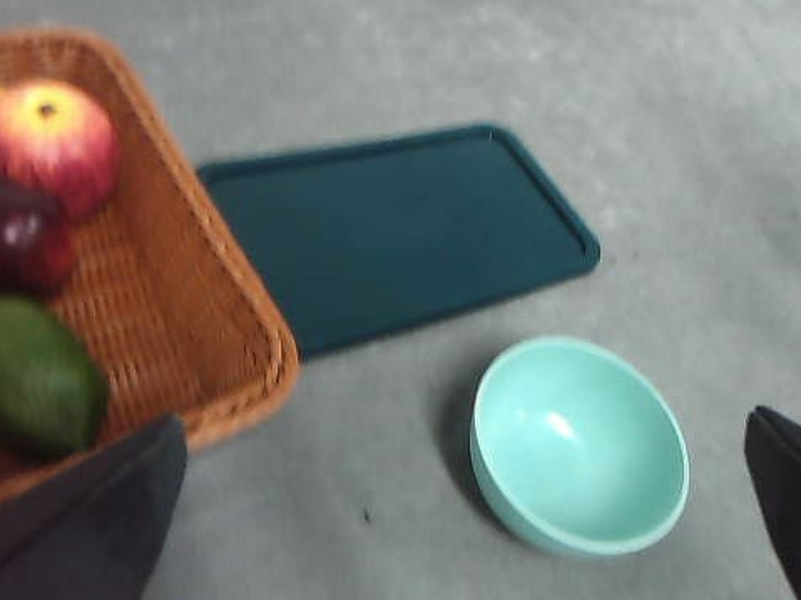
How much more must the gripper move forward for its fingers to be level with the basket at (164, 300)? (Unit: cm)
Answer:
About 28.1 cm.
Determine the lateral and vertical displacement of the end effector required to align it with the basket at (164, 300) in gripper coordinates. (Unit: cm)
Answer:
Left: 17.0 cm / down: 10.3 cm.
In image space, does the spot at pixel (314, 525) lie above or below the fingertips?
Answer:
Below.
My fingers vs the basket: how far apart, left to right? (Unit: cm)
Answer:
Left: 17.0 cm.
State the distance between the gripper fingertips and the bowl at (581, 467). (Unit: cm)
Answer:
About 33.9 cm.
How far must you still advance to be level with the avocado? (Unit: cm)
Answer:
About 18.0 cm.
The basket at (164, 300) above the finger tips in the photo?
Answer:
Yes.
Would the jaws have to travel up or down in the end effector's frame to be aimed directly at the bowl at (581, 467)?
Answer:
Down.
